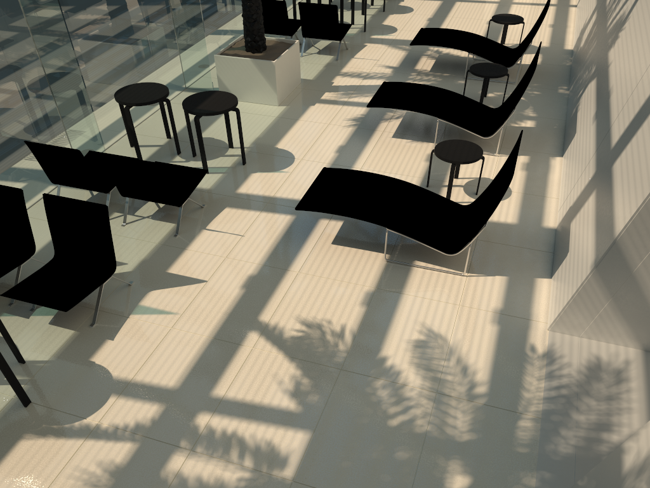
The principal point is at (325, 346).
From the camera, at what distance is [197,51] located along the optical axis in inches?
338

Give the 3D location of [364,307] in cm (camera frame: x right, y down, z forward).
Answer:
(38, -38, 527)

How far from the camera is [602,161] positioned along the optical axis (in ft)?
17.7

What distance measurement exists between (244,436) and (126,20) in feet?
20.8

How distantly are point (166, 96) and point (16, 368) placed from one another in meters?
4.08

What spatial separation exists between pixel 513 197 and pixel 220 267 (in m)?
3.58

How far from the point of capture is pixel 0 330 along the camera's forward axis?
4.54m

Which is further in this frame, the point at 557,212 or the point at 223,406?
the point at 557,212

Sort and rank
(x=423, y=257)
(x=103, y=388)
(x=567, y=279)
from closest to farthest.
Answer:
(x=103, y=388)
(x=567, y=279)
(x=423, y=257)

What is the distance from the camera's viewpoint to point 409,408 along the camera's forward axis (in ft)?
14.5

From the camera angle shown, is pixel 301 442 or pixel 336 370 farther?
pixel 336 370

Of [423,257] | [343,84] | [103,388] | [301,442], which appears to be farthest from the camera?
[343,84]

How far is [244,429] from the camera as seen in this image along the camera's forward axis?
4.29 m

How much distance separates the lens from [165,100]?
6.97 meters

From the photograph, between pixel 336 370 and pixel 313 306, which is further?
pixel 313 306

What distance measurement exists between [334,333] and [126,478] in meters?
2.12

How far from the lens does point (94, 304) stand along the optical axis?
5.35m

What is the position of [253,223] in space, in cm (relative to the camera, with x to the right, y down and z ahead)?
(-81, -141, 629)

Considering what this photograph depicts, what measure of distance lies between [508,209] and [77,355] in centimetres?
488

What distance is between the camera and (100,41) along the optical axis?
7072mm

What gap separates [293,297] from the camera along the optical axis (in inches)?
212

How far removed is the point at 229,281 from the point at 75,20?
397 cm

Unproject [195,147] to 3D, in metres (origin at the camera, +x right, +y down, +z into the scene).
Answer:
(-1.78, -2.74, 7.62)
